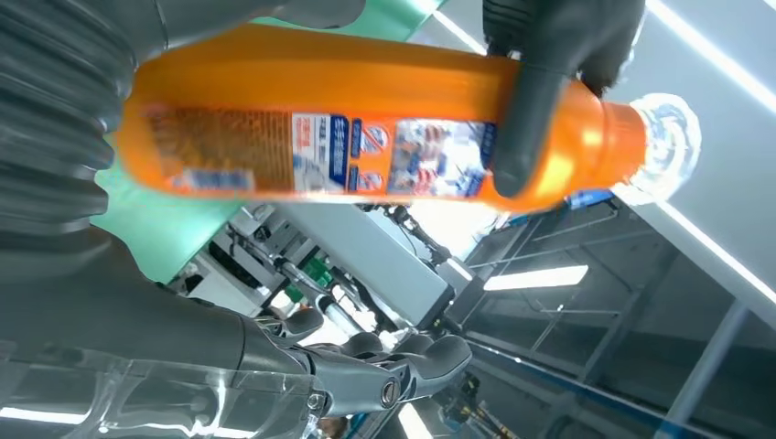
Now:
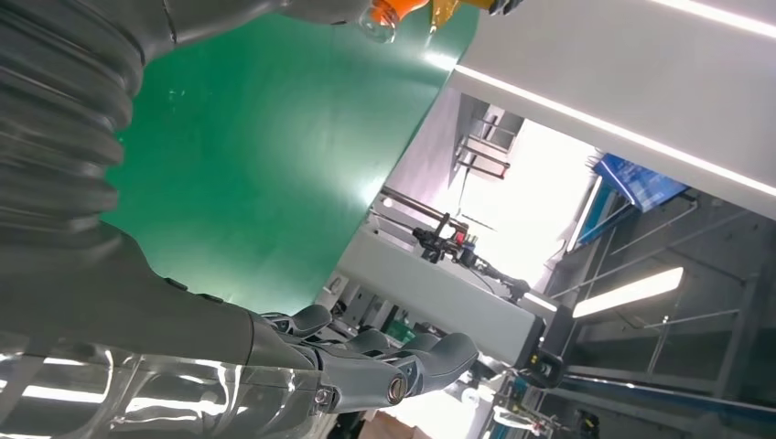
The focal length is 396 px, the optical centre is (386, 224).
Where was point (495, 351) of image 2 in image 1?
[402, 309]
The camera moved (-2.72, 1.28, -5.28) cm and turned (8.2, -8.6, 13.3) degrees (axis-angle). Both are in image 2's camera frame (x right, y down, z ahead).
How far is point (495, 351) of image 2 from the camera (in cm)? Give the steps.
Same point in image 1: (402, 309)
Lens distortion: small
Corrected for the turn = (402, 309) rotated by (-8.2, 8.6, -13.3) degrees = (491, 359)
Shift in y = 359 - 351 = 8 px, too small to triangulate
Depth ≈ 160.4 cm
